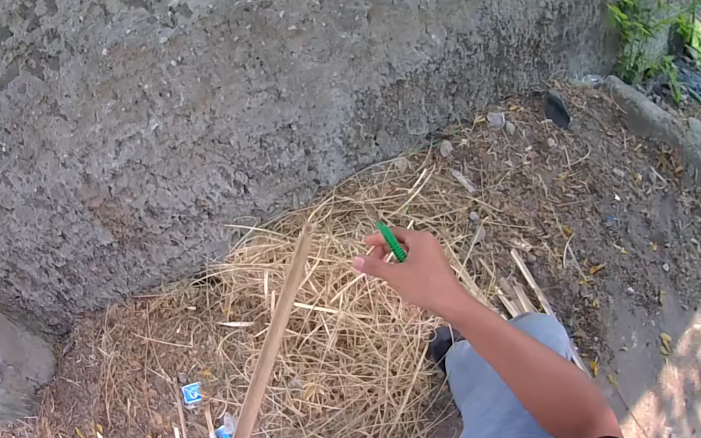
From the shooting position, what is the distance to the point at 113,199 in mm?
804

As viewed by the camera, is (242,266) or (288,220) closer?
(242,266)

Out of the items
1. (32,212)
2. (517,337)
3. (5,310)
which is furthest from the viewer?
(5,310)

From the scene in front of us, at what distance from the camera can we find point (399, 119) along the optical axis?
114.8 cm

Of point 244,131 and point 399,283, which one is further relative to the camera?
point 244,131

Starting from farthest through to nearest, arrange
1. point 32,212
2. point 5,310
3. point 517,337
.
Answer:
point 5,310 > point 32,212 > point 517,337

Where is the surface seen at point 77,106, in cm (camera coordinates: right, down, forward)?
(-63.3, -28.4, 60.7)

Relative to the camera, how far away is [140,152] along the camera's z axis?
0.772 meters

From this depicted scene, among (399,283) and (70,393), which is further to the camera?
(70,393)

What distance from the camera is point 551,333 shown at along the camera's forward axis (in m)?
0.380

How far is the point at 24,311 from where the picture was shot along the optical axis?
2.660ft

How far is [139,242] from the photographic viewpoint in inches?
36.83

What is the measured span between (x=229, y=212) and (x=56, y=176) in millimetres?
547

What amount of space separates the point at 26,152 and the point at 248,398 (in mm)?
826

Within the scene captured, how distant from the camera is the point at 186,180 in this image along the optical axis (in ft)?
2.988

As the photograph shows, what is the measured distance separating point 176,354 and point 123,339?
22.7 centimetres

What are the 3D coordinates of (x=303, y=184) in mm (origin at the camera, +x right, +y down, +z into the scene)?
(-151, -114, 1130)

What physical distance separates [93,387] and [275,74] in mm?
1176

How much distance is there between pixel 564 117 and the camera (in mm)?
1245

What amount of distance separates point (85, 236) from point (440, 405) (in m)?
1.122

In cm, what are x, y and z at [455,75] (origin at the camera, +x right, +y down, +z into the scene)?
(39.3, -51.1, 114.0)

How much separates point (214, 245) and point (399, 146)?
2.399 feet

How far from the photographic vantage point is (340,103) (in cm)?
99.1
